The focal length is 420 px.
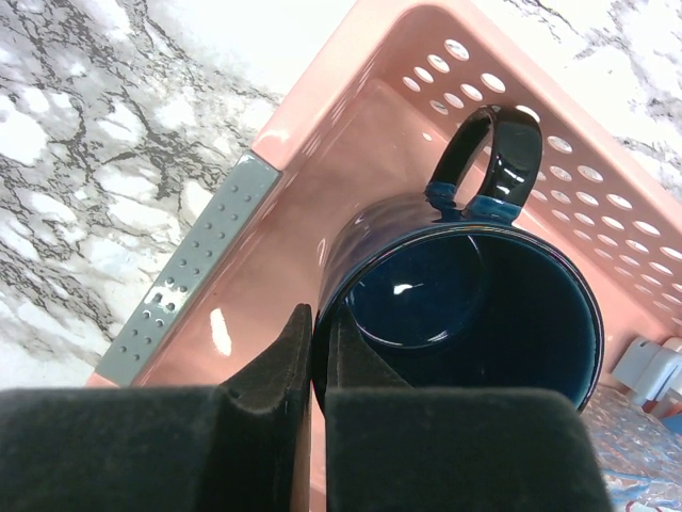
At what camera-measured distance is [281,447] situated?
2.73 inches

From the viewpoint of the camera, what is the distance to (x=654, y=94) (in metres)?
0.201

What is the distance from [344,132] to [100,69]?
0.108 m

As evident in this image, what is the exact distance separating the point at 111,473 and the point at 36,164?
0.203m

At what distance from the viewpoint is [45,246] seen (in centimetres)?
19.2

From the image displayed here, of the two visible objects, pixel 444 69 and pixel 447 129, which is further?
pixel 447 129

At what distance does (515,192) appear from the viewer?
0.399 ft

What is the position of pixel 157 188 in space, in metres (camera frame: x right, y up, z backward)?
(-0.086, 0.032, -0.191)

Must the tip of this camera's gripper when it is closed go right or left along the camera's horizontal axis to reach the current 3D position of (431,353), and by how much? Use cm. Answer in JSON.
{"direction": "right", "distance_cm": 4.6}

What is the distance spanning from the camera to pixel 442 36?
11.8 cm

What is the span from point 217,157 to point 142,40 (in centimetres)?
5.7

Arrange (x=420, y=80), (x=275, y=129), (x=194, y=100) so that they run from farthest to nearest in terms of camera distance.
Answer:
(x=194, y=100), (x=420, y=80), (x=275, y=129)

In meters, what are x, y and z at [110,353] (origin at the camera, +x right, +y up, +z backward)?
(-0.068, -0.027, -0.120)

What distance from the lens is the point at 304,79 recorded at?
108 millimetres

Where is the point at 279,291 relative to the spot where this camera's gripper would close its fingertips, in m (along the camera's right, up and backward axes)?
(-0.026, 0.003, -0.056)

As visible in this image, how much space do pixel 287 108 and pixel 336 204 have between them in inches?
3.51

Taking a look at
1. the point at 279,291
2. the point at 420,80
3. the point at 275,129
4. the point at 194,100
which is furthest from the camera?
the point at 279,291

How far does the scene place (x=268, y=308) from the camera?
207 millimetres

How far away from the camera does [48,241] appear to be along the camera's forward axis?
19.2 centimetres

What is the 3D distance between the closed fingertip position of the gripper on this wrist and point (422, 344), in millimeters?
67

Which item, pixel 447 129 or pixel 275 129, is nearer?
pixel 275 129

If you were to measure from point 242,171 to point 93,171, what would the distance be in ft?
0.376

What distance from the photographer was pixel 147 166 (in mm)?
188

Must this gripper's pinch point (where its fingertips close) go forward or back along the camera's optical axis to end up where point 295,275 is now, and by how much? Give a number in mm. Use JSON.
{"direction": "forward", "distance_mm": 55}

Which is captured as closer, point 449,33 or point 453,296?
point 449,33

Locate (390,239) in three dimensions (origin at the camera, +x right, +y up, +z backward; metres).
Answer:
(0.013, 0.005, -0.119)
